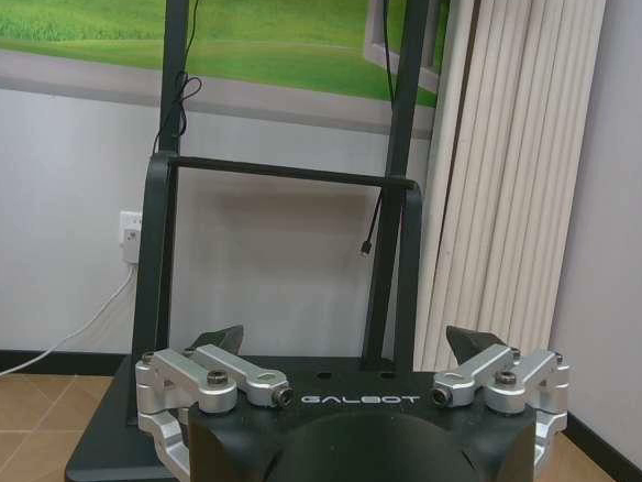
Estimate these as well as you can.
Query: What distance is there between the point at 445,309 and the point at 268,50? Measure in centimeters.
Result: approx. 76.9 cm
Query: What's the distance to the point at 519,156 from the camera position? Measure in centimeters.
Result: approx. 102.9 cm
Query: Depth of the point at 268,50 from the viewer? Measure in centimeters.
Result: approx. 103.5 cm
Query: How far is the point at 342,36 from the point at 506,293? Measure in centimeters.
Result: approx. 76.2 cm
Query: How far into the scene is the point at 157,40, counting from the camera? Measure in centimeters.
Result: approx. 99.4 cm
